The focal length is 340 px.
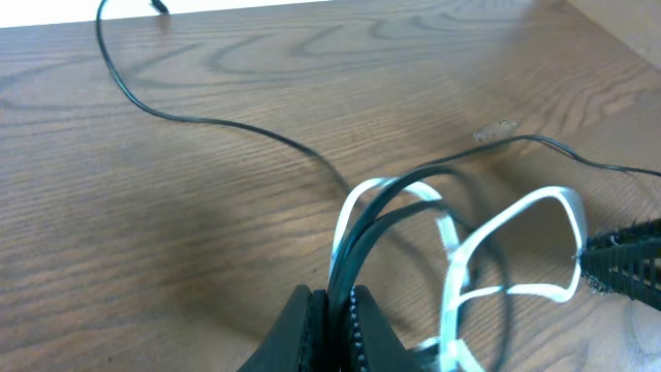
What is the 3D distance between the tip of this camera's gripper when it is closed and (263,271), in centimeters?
18.2

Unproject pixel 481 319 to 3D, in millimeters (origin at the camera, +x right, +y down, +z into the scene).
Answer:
(127, 114, 284)

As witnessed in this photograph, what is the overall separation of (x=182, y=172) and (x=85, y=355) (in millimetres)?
150

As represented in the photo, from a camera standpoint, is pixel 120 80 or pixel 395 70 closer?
pixel 120 80

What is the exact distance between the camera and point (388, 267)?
11.47 inches

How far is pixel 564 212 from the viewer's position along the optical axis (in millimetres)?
377

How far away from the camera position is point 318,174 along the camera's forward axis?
1.080 feet

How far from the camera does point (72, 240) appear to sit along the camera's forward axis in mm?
246

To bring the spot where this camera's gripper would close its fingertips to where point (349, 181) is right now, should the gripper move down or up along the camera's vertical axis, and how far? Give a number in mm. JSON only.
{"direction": "up", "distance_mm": 39}

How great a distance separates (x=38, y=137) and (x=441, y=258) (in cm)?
36.9

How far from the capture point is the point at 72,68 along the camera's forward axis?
0.333 metres

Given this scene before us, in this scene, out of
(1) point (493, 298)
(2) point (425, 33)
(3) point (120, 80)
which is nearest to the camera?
(1) point (493, 298)

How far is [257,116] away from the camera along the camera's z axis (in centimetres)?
35.2

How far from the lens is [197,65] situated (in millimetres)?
374

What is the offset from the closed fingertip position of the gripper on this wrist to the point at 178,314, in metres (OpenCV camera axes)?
(-0.108, 0.057, 0.140)

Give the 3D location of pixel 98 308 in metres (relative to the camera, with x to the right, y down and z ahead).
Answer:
(-0.160, 0.083, 0.227)

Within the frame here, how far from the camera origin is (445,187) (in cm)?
35.7

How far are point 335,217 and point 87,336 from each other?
198mm

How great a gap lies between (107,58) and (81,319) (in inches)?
10.56

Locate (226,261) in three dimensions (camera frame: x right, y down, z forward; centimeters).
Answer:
(-8.3, 5.9, 26.3)

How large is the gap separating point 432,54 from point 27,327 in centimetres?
52.7

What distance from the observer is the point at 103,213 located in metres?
0.262

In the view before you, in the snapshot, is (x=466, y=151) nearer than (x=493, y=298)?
No

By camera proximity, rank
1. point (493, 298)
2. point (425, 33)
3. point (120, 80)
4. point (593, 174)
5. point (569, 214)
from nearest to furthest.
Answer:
point (493, 298) → point (120, 80) → point (569, 214) → point (593, 174) → point (425, 33)

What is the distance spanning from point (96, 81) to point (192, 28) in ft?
0.437

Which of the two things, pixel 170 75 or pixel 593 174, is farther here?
pixel 593 174

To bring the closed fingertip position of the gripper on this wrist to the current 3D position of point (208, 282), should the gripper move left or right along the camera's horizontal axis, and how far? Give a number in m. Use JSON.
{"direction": "left", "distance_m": 0.093}
